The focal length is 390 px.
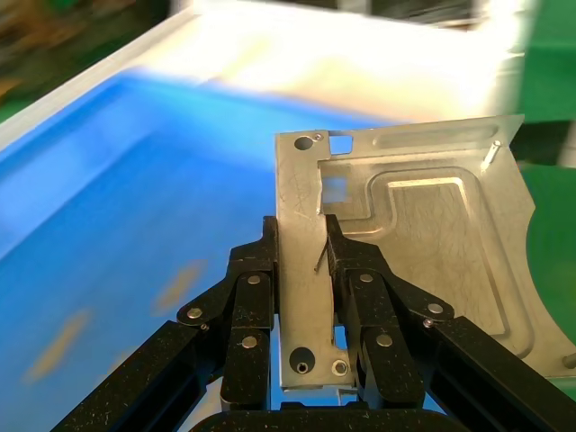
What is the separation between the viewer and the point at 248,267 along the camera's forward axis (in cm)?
12.9

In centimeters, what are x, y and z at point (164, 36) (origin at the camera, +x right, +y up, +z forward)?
(-23.1, 33.4, 72.1)

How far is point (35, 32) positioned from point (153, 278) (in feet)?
10.20

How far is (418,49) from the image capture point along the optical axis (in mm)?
563

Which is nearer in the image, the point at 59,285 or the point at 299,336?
the point at 299,336

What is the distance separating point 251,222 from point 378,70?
0.32 m

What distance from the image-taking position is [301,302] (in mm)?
144

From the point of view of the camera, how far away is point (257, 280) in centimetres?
12.1

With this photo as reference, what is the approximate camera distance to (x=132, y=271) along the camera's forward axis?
0.34 meters

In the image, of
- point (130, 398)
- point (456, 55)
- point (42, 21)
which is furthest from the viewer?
point (42, 21)

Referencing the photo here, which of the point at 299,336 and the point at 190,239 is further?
the point at 190,239

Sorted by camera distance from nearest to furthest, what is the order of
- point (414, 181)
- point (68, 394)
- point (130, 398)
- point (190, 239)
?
point (130, 398), point (414, 181), point (68, 394), point (190, 239)

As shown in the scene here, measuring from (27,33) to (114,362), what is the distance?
10.421 ft

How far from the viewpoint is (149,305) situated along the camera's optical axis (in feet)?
1.04

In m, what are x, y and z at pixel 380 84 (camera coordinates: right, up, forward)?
(0.124, 0.178, 0.534)

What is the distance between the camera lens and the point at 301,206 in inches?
6.54

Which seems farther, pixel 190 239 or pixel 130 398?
pixel 190 239

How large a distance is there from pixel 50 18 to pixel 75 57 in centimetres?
27.0

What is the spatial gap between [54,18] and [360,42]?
286.0 cm

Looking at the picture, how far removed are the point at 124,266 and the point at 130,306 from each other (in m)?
0.04

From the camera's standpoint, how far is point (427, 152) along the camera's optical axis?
19.5 centimetres

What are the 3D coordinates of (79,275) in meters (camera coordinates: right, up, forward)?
(-0.187, -0.054, 0.343)

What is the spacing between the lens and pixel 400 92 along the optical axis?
0.52 m
